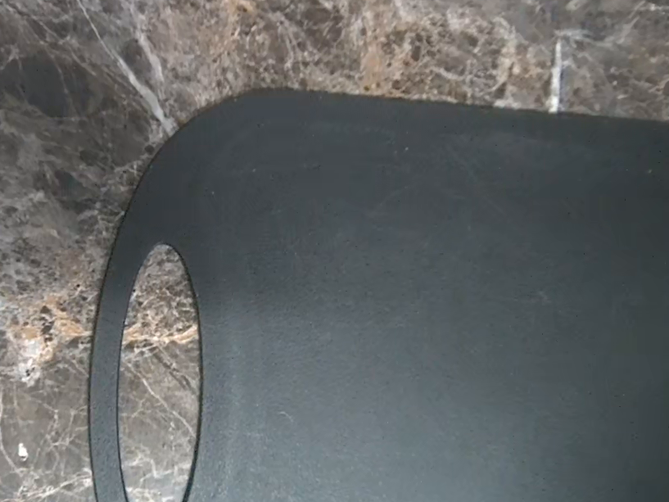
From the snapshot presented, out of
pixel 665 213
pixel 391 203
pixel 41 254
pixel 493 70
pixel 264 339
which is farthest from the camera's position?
pixel 665 213

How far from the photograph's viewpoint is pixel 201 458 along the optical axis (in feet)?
0.629

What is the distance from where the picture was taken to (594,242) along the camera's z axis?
0.257 meters

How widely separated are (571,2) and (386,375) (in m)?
0.160

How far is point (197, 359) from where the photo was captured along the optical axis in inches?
7.72

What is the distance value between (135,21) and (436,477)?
0.198m

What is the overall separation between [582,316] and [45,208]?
21.5 cm

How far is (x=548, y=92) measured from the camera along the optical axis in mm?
255

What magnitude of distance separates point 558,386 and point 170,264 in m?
0.163

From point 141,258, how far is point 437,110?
127 mm

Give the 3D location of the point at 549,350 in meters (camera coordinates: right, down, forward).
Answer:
(0.082, 0.039, 0.247)

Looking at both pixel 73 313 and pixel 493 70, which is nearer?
pixel 73 313

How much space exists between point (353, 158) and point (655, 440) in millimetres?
170

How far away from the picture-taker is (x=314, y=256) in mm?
213

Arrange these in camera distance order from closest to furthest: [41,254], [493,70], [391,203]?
[41,254], [391,203], [493,70]

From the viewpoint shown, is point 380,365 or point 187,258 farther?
point 380,365

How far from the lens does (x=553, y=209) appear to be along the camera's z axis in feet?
0.824

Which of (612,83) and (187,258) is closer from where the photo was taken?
(187,258)

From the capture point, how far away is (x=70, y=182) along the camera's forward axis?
183 mm

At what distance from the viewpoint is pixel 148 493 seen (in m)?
0.186

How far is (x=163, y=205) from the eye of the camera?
193 mm

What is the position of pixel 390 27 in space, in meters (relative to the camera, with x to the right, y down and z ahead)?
(0.017, -0.079, 0.232)

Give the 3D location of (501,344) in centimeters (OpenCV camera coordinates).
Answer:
(6.2, 3.6, 23.9)
